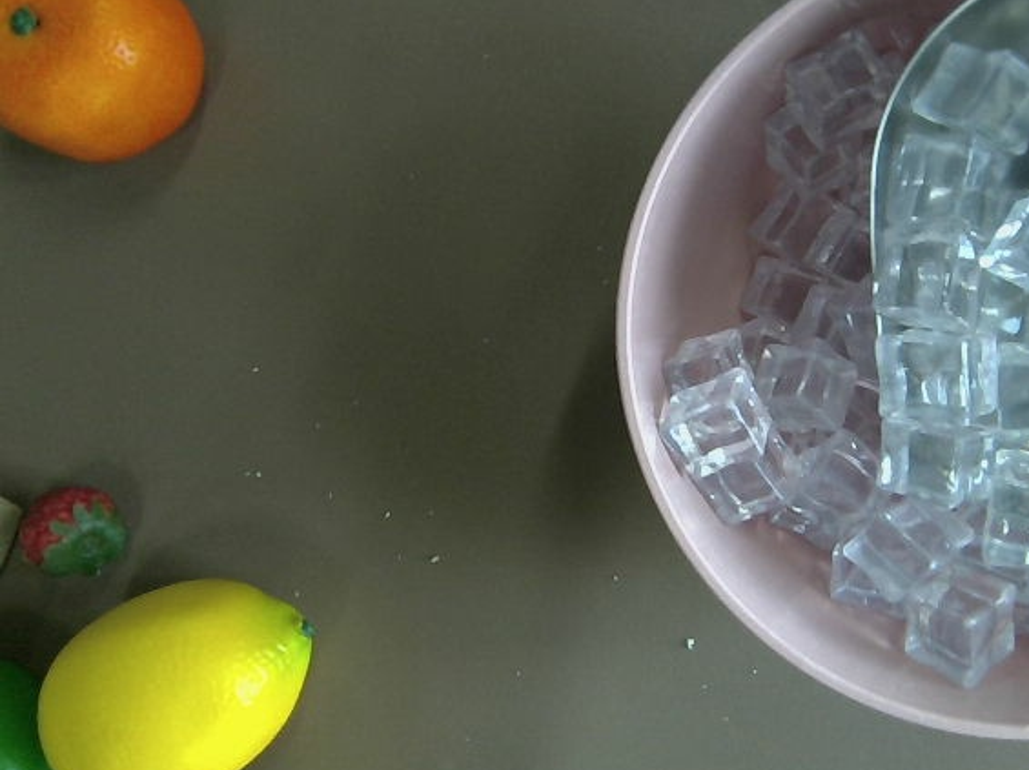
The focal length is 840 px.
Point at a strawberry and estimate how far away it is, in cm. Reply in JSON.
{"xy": [70, 530], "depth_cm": 29.9}
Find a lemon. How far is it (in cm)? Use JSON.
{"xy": [173, 687], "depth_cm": 26.2}
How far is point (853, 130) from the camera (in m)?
0.245
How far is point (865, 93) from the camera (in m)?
0.240
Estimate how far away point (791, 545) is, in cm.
27.0
